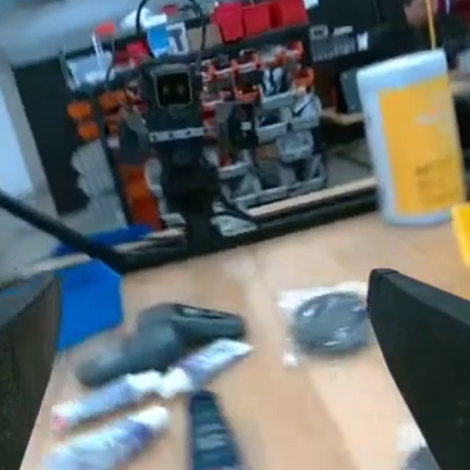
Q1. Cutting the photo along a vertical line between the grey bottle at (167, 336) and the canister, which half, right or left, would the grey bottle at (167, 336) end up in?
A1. left

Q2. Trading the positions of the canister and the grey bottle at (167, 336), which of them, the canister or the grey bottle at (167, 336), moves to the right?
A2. the grey bottle

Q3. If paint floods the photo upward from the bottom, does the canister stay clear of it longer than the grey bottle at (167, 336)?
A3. yes

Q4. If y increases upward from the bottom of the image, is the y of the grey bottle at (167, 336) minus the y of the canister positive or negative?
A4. negative

